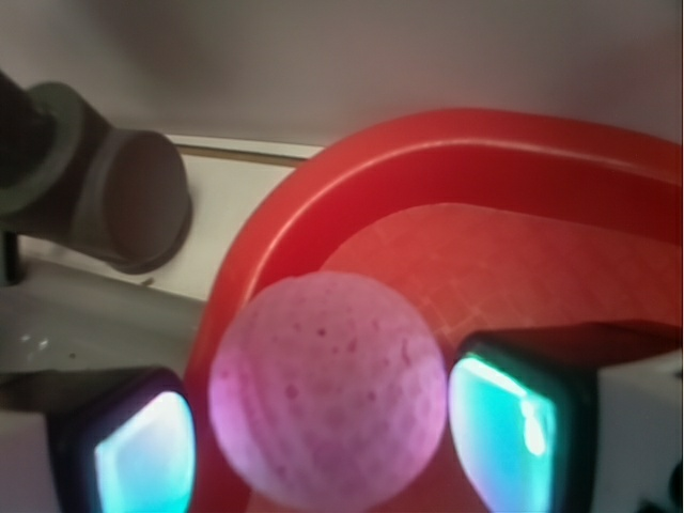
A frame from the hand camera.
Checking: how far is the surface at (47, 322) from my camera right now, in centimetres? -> 12.7 cm.
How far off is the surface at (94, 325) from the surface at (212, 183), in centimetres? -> 6.7 cm.
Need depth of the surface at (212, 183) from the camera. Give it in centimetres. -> 13.2 cm.
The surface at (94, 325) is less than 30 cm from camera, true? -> Yes.
